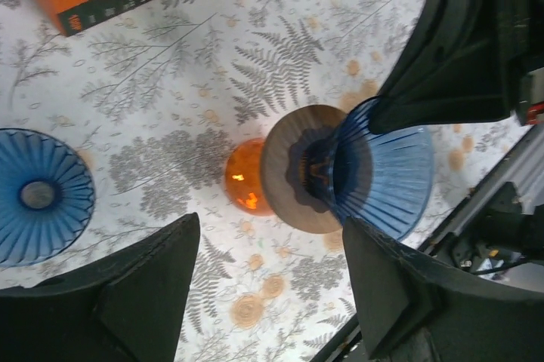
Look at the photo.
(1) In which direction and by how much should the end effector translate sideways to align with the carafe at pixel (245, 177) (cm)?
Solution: Left 3.1 centimeters.
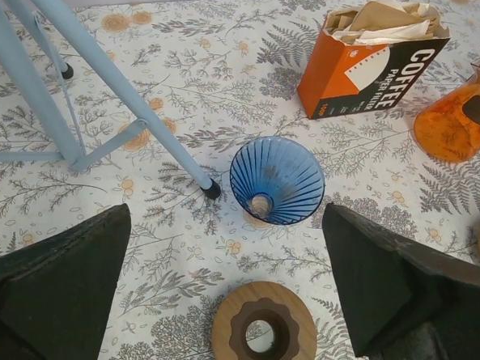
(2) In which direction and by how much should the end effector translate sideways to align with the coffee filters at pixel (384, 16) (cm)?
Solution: Right 16.6 centimeters.
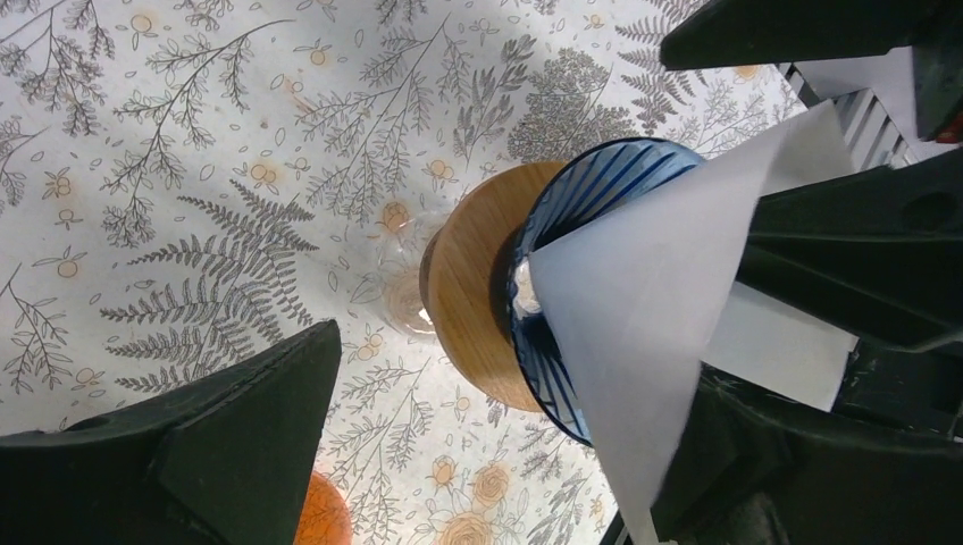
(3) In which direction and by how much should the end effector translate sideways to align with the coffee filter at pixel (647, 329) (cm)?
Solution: Right 3.9 centimeters.
